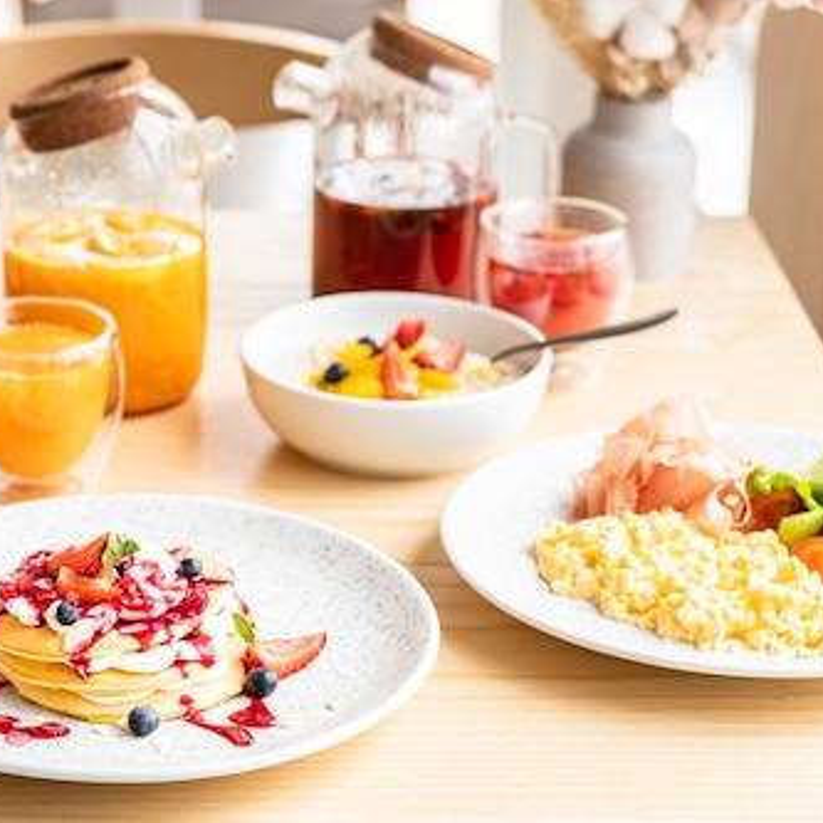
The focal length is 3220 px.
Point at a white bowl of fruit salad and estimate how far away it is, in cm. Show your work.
Location: (394, 381)
Edges: (245, 374), (544, 386)
Span in pixels = sqrt((544 - 245)^2 + (386 - 374)^2) = 299 px
Real span: about 14.8 cm
Depth = focal length * real span / span in pixels = 3220 * 14.8 / 299 = 159.4 cm
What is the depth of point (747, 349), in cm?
175.0
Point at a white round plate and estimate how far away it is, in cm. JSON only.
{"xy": [273, 574], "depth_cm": 146.5}
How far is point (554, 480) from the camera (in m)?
1.546
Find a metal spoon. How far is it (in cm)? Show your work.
Location: (596, 332)
Edges: (493, 357), (678, 312)
Span in pixels = sqrt((678 - 493)^2 + (357 - 312)^2) = 190 px
Real span: about 9.9 cm
Depth = focal length * real span / span in pixels = 3220 * 9.9 / 190 = 167.8 cm
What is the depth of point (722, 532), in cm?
146.1
